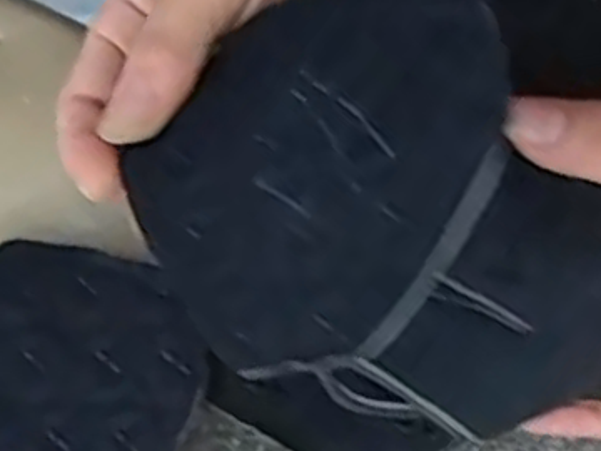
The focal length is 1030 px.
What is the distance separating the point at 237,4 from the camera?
28.8cm

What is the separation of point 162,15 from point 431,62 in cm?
8.5

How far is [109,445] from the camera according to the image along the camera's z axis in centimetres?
31.4

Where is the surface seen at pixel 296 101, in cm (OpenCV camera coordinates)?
(-0.1, -3.1, 25.5)

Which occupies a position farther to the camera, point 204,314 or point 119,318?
point 119,318

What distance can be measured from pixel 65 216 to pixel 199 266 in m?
0.12

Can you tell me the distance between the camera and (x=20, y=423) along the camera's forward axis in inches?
12.95

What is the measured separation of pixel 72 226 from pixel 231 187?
0.12 metres

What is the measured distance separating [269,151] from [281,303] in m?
0.04

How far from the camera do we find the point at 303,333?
0.23 metres

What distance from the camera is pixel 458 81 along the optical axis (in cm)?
23.2

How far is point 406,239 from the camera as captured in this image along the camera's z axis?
0.22m

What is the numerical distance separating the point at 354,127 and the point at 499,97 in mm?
37

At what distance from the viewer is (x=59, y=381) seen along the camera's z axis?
32.9 centimetres

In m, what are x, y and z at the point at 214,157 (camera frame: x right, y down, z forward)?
(-0.021, -0.017, 0.264)

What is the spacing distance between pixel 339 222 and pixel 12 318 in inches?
6.04

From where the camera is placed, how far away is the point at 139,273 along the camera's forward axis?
326 millimetres

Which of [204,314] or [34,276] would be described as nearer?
[204,314]

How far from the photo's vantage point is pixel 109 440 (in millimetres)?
314

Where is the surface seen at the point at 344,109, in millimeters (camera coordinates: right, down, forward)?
(11, -28, 246)
